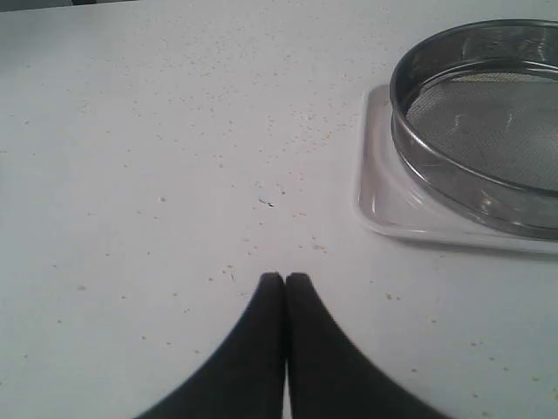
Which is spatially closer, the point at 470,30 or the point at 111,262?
the point at 111,262

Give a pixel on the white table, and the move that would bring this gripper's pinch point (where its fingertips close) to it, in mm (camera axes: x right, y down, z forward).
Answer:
(174, 175), offset (-90, -45, 247)

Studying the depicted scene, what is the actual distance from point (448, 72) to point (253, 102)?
0.188 metres

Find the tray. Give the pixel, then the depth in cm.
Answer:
[384, 196], 32.3 cm

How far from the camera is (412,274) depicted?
275 millimetres

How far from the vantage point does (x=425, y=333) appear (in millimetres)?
247

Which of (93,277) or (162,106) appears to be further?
(162,106)

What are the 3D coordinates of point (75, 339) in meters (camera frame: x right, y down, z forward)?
(-0.123, 0.091, 0.264)

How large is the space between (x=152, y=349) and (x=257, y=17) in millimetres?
468

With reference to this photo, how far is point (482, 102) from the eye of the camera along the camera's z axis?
385 millimetres

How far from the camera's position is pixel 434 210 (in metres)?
0.309

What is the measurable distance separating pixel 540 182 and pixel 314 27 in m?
0.339

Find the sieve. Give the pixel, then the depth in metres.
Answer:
(488, 113), 0.374 metres

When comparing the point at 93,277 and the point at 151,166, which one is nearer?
the point at 93,277

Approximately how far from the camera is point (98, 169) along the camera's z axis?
14.99 inches

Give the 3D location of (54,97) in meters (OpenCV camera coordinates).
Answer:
(-0.249, -0.103, 0.483)

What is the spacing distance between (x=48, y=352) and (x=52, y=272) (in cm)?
6.1

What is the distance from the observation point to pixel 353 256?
28.9 cm

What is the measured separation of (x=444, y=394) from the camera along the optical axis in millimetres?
222

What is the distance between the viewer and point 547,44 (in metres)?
0.379
